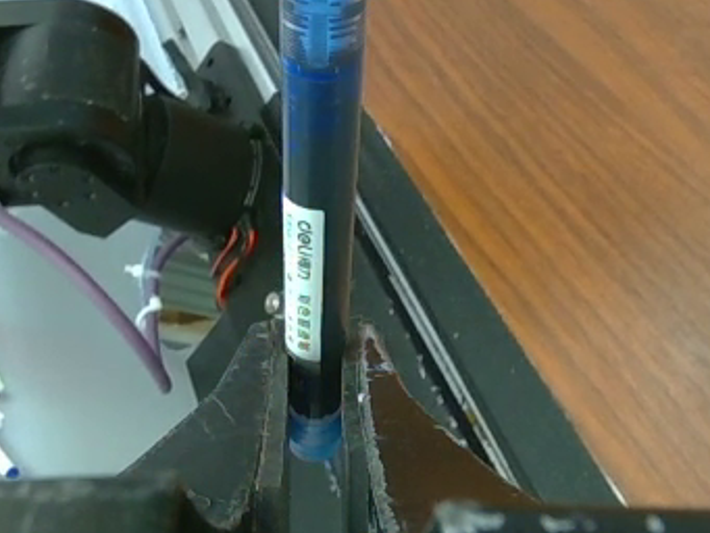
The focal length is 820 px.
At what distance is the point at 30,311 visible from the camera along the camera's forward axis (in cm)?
61.5

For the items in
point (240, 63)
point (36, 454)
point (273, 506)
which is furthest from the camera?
point (36, 454)

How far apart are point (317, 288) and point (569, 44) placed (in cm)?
22.1

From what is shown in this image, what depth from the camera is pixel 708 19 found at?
26.4 centimetres

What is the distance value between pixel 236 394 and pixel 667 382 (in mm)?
179

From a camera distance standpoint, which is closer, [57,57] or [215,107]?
[57,57]

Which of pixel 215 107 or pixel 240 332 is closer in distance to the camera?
pixel 240 332

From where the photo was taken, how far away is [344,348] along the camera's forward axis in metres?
0.13

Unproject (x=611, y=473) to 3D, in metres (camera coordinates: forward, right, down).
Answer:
(0.257, 0.079, 0.064)

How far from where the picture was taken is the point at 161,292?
0.48 metres

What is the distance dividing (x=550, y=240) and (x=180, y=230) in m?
0.19

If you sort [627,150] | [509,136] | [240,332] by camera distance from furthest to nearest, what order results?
[240,332], [509,136], [627,150]

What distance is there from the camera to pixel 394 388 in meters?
0.11

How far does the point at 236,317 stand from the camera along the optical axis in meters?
0.41

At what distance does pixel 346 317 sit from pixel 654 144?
0.18 metres

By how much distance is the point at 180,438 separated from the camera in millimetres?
94

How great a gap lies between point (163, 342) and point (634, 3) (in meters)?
0.30

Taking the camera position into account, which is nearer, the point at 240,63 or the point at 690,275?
the point at 690,275

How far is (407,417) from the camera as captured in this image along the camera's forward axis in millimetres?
101

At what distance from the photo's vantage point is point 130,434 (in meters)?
0.47

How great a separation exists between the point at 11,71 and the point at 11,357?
14.15 inches

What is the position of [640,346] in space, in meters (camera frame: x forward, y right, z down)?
(0.258, 0.089, 0.025)

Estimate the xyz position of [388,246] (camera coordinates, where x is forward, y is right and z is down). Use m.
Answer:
(0.353, 0.014, -0.009)
